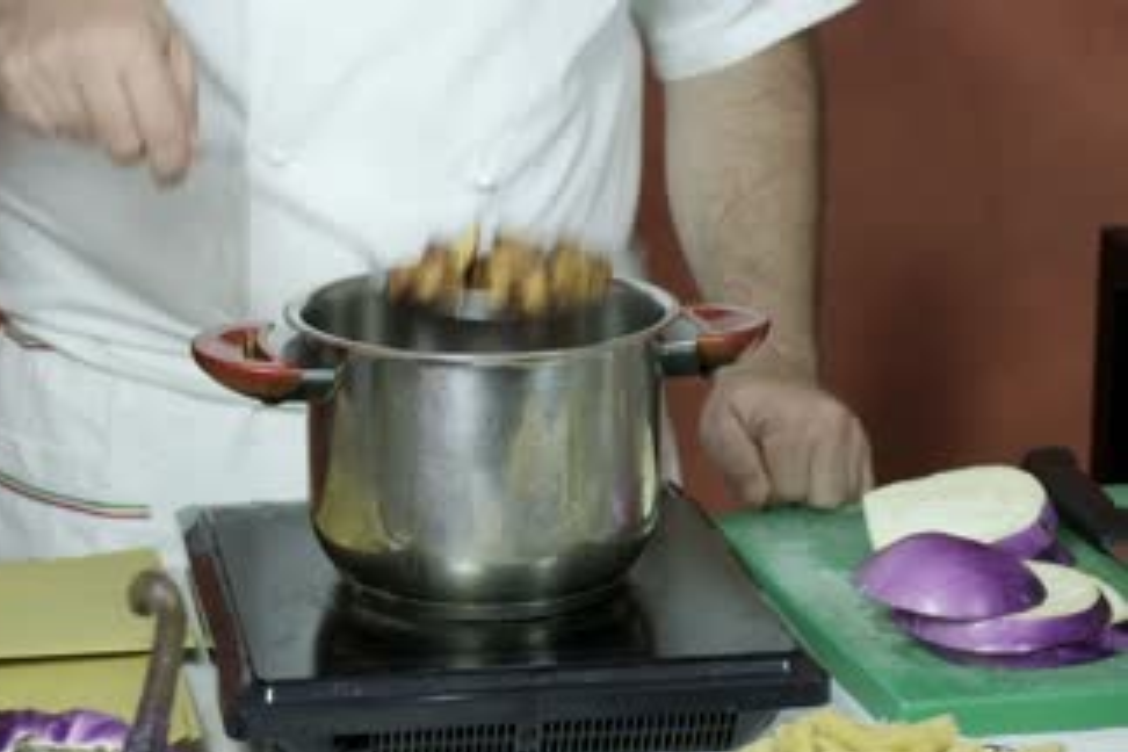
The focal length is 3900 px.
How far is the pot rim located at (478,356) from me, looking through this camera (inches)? roughly 74.7 in
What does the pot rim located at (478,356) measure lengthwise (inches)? roughly 7.9 in
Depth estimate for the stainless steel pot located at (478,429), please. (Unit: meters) roughly 1.916 m
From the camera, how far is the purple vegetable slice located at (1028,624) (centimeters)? roughly 202.3 cm
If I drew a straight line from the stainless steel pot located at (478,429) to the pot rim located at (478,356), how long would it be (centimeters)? roughly 4.0 cm
